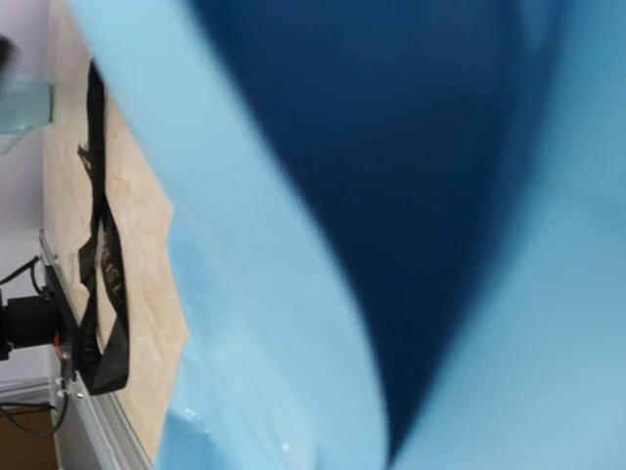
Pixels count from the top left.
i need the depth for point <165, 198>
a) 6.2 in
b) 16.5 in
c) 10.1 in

c) 10.1 in

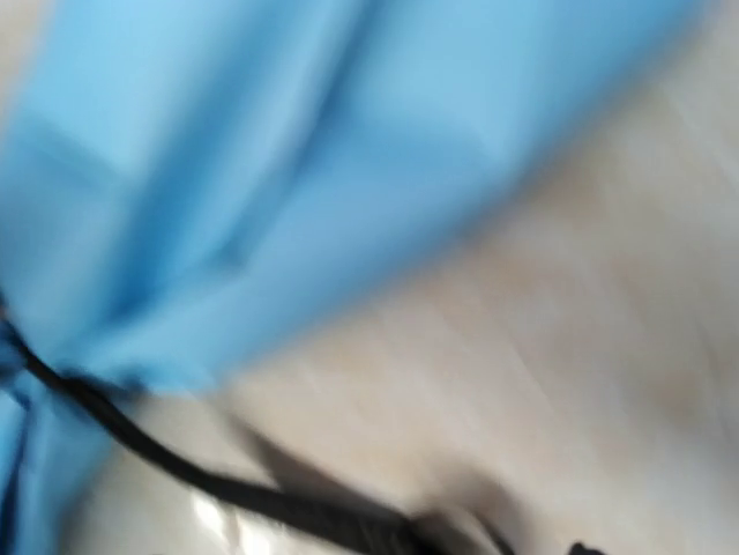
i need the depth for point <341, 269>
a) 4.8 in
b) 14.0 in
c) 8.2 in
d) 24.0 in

c) 8.2 in

